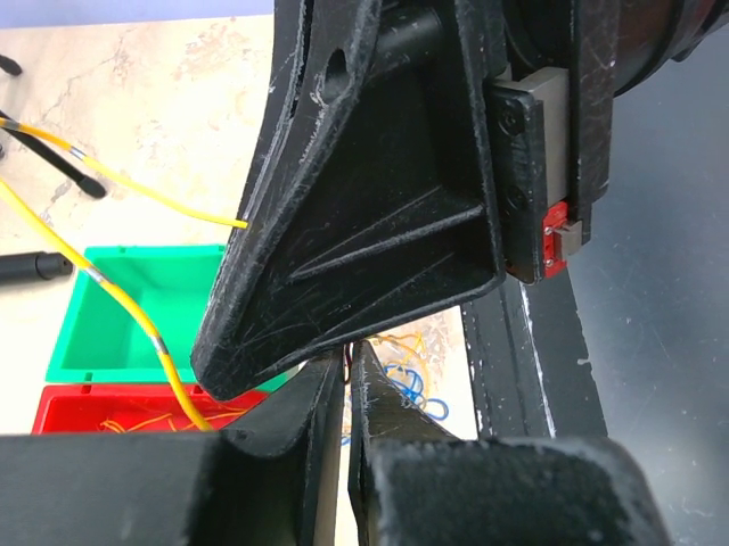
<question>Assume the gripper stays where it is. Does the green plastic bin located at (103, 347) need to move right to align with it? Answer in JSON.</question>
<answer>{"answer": true}</answer>
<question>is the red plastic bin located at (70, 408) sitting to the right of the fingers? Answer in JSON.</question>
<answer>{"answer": false}</answer>
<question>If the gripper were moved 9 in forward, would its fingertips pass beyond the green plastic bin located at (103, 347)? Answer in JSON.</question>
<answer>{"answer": true}</answer>
